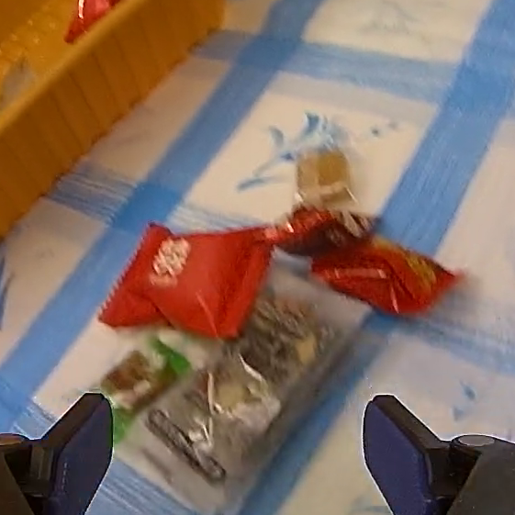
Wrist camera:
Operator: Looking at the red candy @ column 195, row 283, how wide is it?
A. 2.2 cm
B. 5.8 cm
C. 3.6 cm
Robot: C
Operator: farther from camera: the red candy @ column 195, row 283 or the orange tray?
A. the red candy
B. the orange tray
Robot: B
